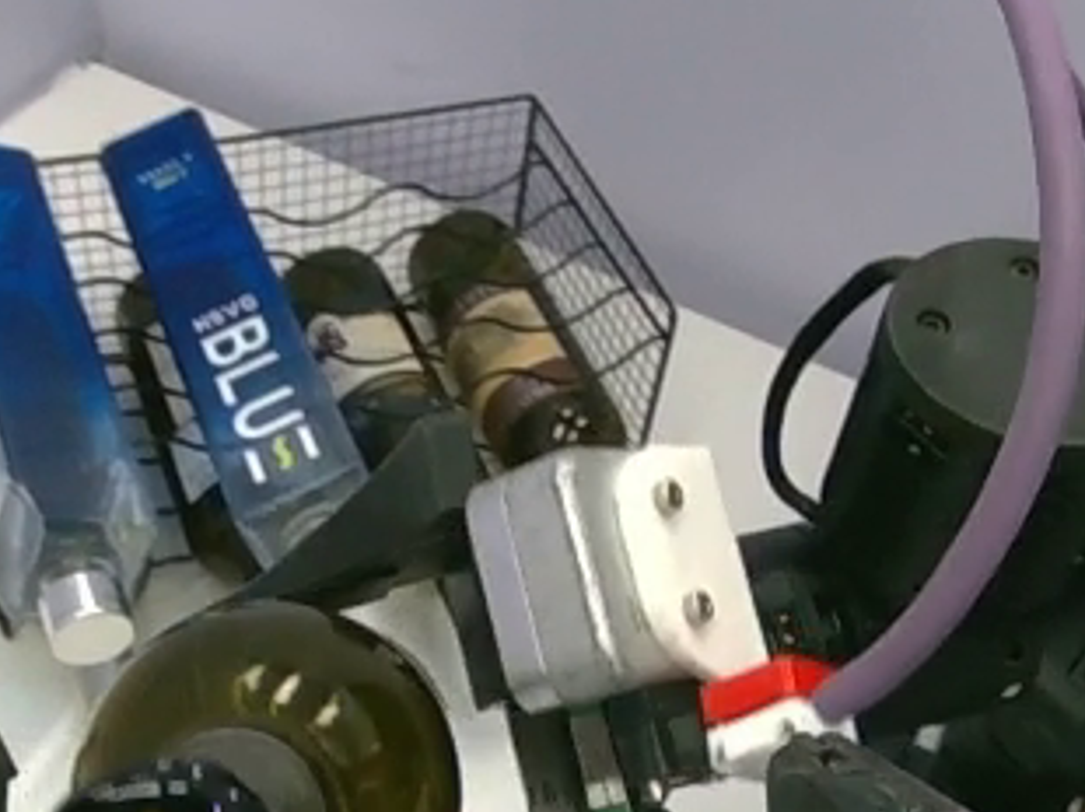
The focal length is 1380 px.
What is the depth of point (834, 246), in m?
0.89
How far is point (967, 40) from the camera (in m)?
0.76
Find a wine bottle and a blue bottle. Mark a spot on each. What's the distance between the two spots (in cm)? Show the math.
Wine bottle: at (533, 404), depth: about 76.3 cm
Blue bottle: at (50, 491), depth: about 56.2 cm
Offset in the image plane: about 21.9 cm
Depth offset = 76.3 - 56.2 = 20.1 cm
Straight-line distance = sqrt(offset in the image plane^2 + depth offset^2) = sqrt(21.9^2 + 20.1^2) = 29.7 cm
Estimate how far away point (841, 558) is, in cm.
30.9
